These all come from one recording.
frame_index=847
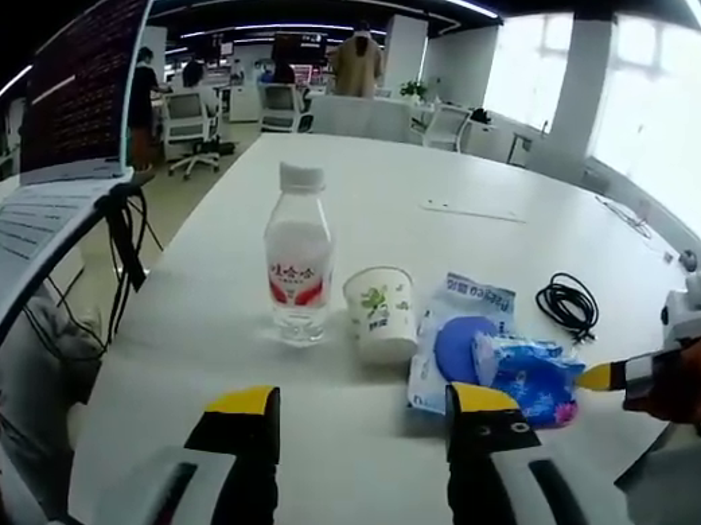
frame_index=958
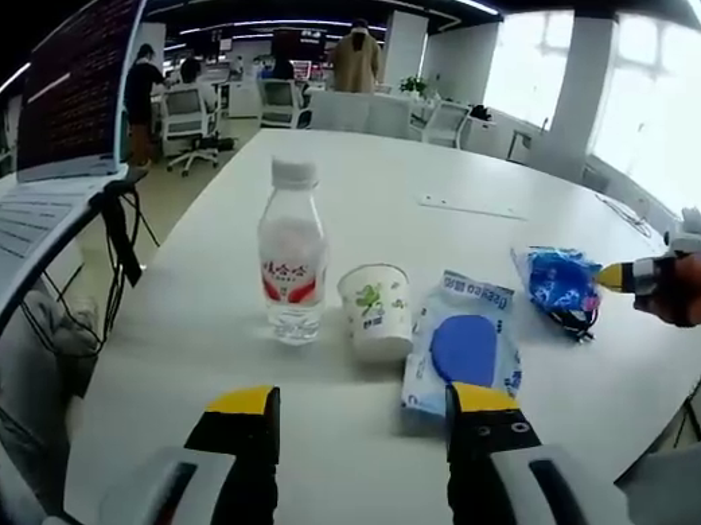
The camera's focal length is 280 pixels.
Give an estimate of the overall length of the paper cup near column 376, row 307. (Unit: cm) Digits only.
9.2
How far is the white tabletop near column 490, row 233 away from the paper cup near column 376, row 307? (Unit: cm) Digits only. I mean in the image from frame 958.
37.2
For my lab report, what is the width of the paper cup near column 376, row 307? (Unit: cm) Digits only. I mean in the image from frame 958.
6.1
